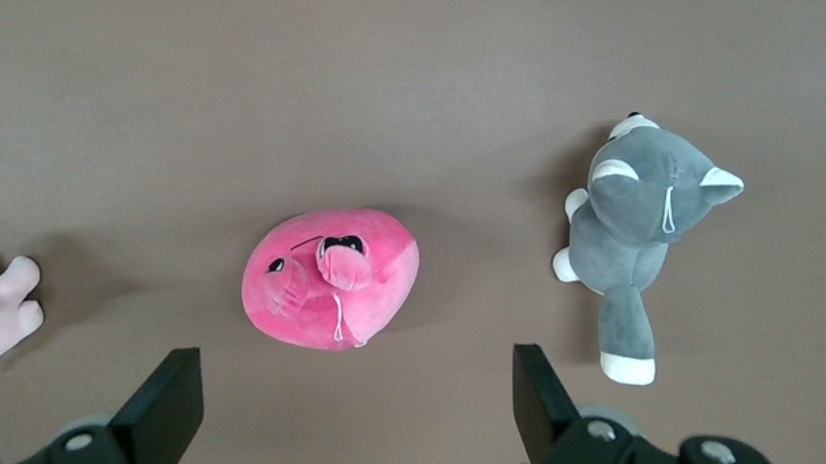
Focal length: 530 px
how much distance between gripper fingers and the toy @ (x=329, y=276)
Answer in cm. Tell me briefly. Answer: roughly 30.5 centimeters
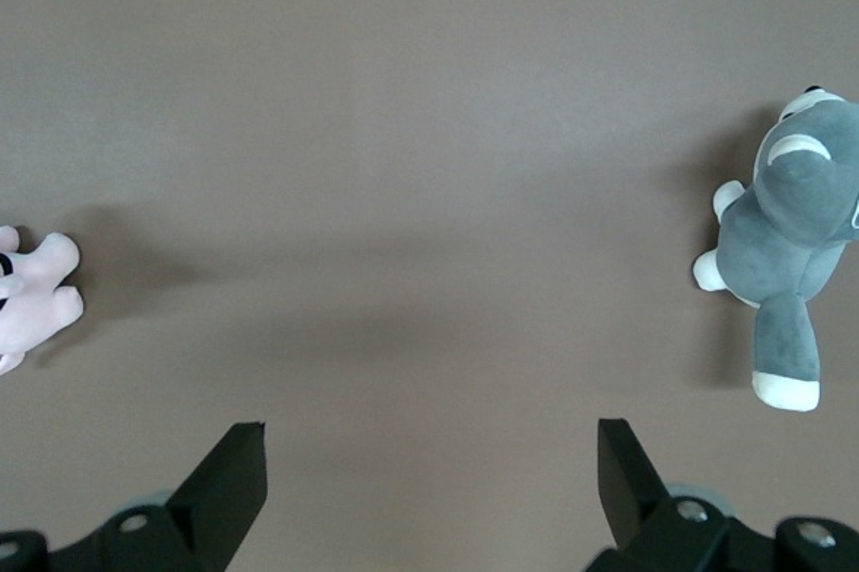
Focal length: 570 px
how much distance between gripper fingers and the toy @ (x=839, y=171)
Answer in cm. Tell me briefly. Answer: roughly 39.4 centimeters
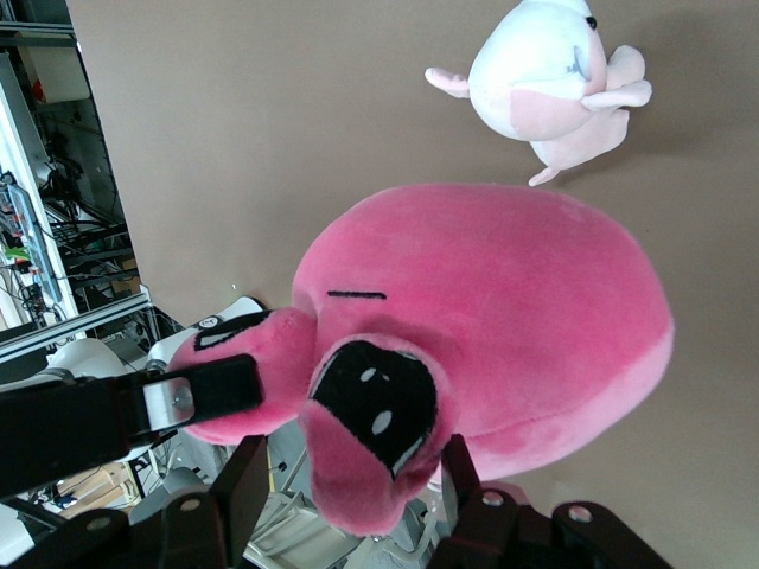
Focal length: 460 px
how much distance between gripper fingers and the toy @ (x=541, y=85)
Answer in cm. Tell me briefly. Answer: roughly 29.3 centimeters
